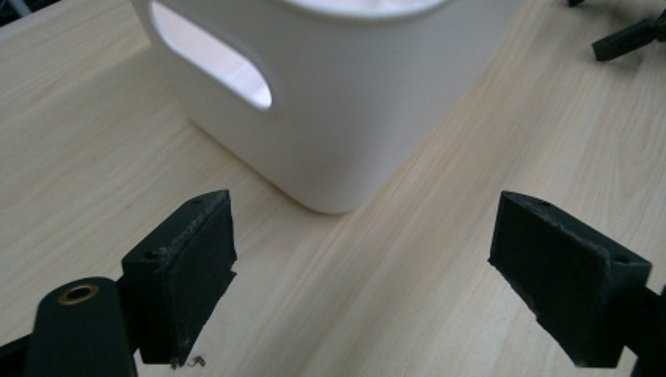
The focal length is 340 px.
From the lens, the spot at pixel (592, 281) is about 6.6 centimeters away.
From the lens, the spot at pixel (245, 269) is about 21.1 centimeters away.
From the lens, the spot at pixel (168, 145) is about 25.6 centimeters away.
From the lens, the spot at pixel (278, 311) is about 19.9 centimeters away.
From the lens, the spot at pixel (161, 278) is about 6.4 centimeters away.
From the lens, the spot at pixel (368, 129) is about 14.7 centimeters away.
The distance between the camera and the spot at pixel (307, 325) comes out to 19.6 centimeters.
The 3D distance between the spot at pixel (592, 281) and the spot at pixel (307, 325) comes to 15.7 centimeters.
